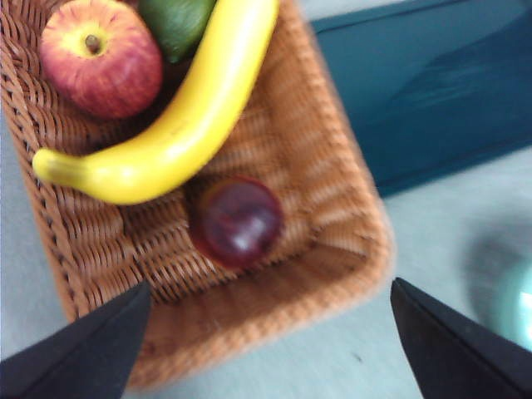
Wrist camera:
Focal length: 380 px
Which way should the gripper drift, left or right, to bump into the yellow banana? Format: JSON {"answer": "left"}
Taking the top-left corner as the origin, which would have the minimum y pixel coordinate, the plum or the red apple? Format: JSON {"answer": "the red apple"}
Gripper's trailing side when heading for the red apple, camera view: left or right? Format: JSON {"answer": "right"}
If this photo were flipped top to bottom, would the plum appear to the left or right of the red apple? Format: JSON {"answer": "right"}
In top-left-origin pixel coordinates, is the y of the plum minus the y of the red apple positive or negative? Format: JSON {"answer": "positive"}
